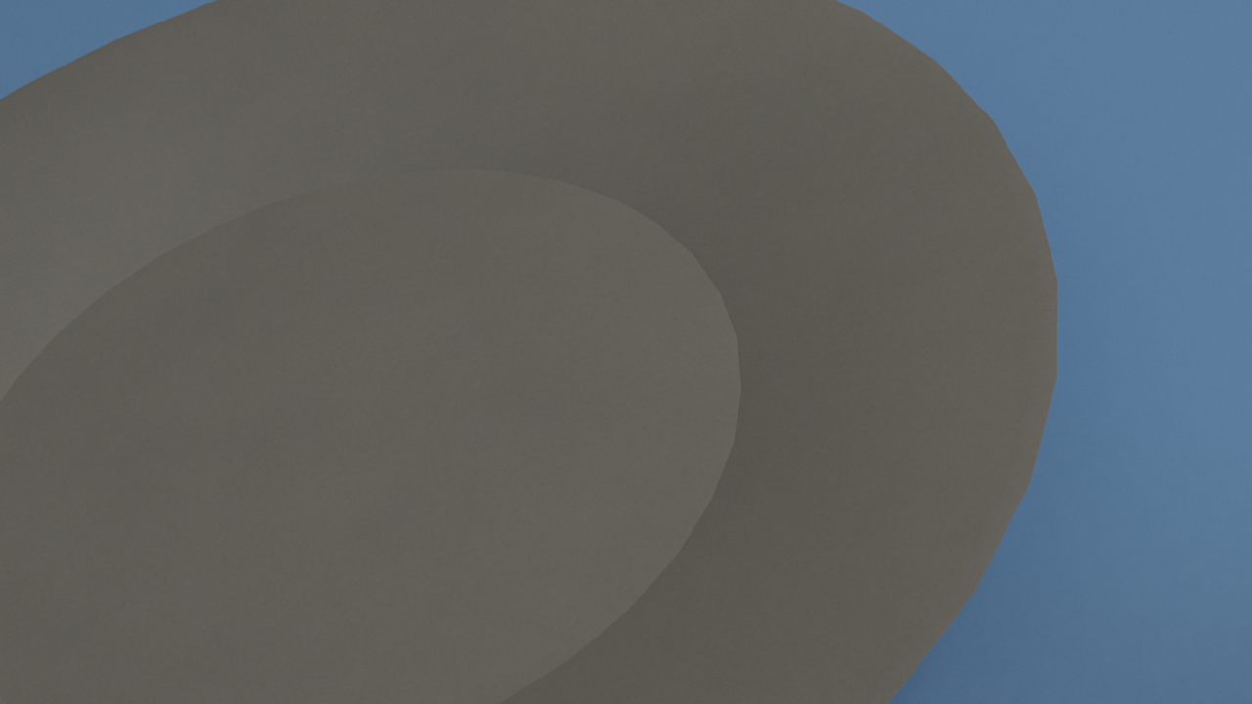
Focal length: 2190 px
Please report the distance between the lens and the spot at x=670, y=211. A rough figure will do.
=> 33 centimetres.
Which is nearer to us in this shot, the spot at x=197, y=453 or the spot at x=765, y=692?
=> The spot at x=765, y=692.
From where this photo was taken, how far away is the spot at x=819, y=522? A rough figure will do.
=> 27 centimetres.
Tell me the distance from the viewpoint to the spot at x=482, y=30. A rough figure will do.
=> 37 centimetres.
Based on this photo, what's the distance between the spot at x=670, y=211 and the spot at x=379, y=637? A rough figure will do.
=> 9 centimetres.
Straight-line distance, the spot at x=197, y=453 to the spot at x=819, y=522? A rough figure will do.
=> 10 centimetres.
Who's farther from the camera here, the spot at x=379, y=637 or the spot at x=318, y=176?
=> The spot at x=318, y=176.
